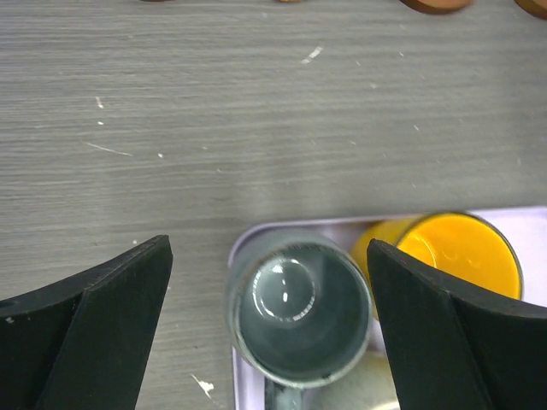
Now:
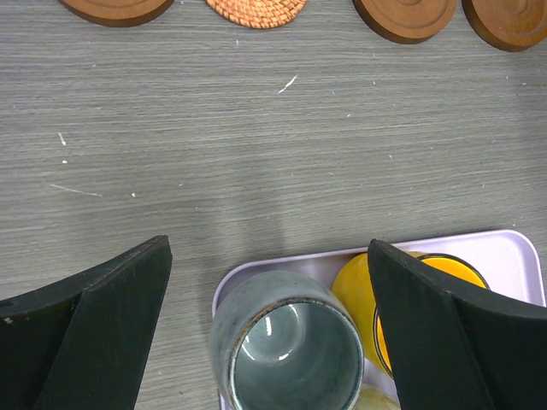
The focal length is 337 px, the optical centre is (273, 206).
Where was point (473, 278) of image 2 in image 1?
[496, 240]
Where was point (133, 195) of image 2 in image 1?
[160, 155]
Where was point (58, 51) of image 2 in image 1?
[100, 24]
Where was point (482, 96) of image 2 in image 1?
[521, 69]
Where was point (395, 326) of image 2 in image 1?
on the gripper
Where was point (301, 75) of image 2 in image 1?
[326, 46]
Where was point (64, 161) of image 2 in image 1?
[100, 123]
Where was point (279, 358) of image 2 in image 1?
[293, 318]
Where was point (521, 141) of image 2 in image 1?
out of view
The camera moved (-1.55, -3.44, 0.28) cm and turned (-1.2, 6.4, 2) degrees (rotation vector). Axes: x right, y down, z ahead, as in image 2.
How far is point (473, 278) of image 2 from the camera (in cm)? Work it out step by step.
Same point in image 1: (496, 240)
Lens distortion: small
With the camera's turn undone = (496, 240) rotated by (1.2, -6.4, -2) degrees = (446, 224)
Parallax in y = 224 - 278 = -54 px
Pixels from centre = 224 - 206 = 18 px
Depth = (focal length * move down - pixels from centre * move ahead) / parallax = (337 * (-3.44) - 18 * 0.28) / (-54) = (-1159.28 - 5.04) / (-54) = -1164.32 / (-54) = 21.6 cm
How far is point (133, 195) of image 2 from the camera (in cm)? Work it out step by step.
Same point in image 1: (160, 155)
Lens distortion: small
With the camera's turn undone = (160, 155) rotated by (1.2, -6.4, -2) degrees = (114, 150)
Parallax in y = 150 - 195 = -45 px
Pixels from centre = 150 - 206 = -56 px
Depth = (focal length * move down - pixels from centre * move ahead) / parallax = (337 * (-3.44) - (-56) * 0.28) / (-45) = (-1159.28 - (-15.68)) / (-45) = -1143.6 / (-45) = 25.4 cm
